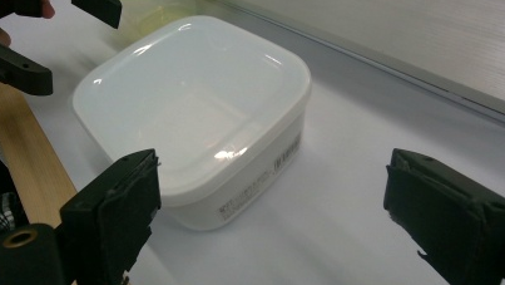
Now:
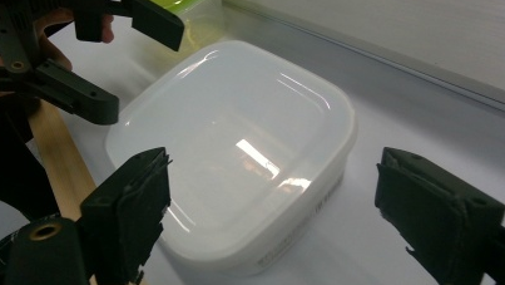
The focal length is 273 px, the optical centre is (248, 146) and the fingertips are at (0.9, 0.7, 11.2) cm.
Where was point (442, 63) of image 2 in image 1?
[390, 52]
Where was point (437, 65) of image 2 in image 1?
[385, 53]
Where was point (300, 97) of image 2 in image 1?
[260, 61]
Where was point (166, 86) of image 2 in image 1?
[130, 56]
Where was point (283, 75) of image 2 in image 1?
[247, 46]
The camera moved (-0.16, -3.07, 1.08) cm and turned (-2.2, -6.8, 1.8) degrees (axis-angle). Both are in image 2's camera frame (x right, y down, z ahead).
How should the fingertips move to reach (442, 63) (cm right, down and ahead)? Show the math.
Match in image 1: (390, 52)
Lens distortion: small
With the camera's turn undone = (390, 52) rotated by (2.2, 6.8, -1.8) degrees = (433, 27)
Parallax in y = 27 − 63 = -36 px
Pixels from centre = 27 − 146 = -119 px
Depth = (focal length × move down − pixels from centre × move ahead) / parallax = (273 × (-3.07) − (-119) × 1.08) / (-36) = (-838.11 − (-128.52)) / (-36) = -709.59 / (-36) = 19.7 cm
Right of the camera = (x − centre x) × depth / focal length = (442 − 248) × 19.7 / 273 = 14.0 cm
Down from the camera = (y − centre y) × depth / focal length = (63 − 146) × 19.7 / 273 = -6.0 cm
From the fingertips = (right, down, depth) − fingertips = (14.0, -6.0, 19.7) − (0.9, 0.7, 11.2) = (13.1, -6.7, 8.5) cm
Between the fingers? no
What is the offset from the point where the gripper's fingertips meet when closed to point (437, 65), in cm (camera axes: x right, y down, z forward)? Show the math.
Match in image 1: (385, 53)
Lens distortion: small
With the camera's turn undone = (385, 53) rotated by (2.2, 6.8, -1.8) degrees = (427, 29)
Parallax in y = 29 − 65 = -36 px
Pixels from centre = 29 − 146 = -117 px
Depth = (focal length × move down − pixels from centre × move ahead) / parallax = (273 × (-3.07) − (-117) × 1.08) / (-36) = (-838.11 − (-126.36)) / (-36) = -711.75 / (-36) = 19.8 cm
Right of the camera = (x − centre x) × depth / focal length = (437 − 248) × 19.8 / 273 = 13.7 cm
Down from the camera = (y − centre y) × depth / focal length = (65 − 146) × 19.8 / 273 = -5.9 cm
From the fingertips = (right, down, depth) − fingertips = (13.7, -5.9, 19.8) − (0.9, 0.7, 11.2) = (12.8, -6.6, 8.6) cm
Between the fingers? no
